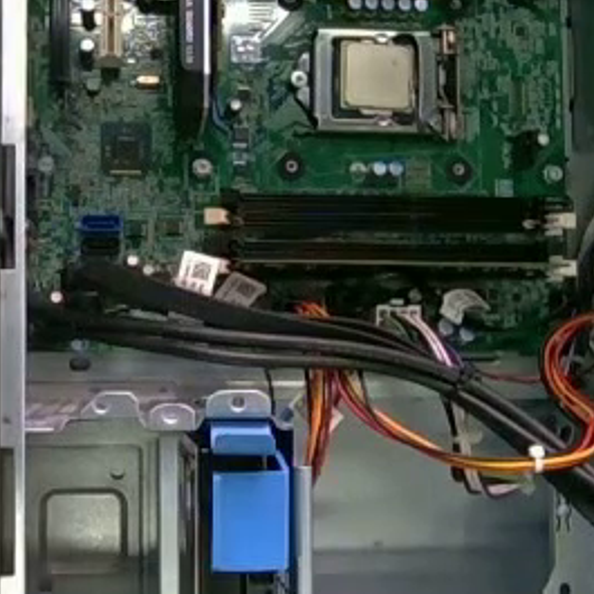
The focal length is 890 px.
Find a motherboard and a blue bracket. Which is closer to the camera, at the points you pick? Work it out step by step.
Motherboard: at (297, 12), depth ≈ 38.8 cm
Blue bracket: at (252, 483), depth ≈ 23.5 cm
Compare the depths: 23.5 < 38.8
Closer: blue bracket
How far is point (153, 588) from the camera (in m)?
0.38
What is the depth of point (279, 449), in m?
0.25
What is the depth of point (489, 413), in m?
0.32
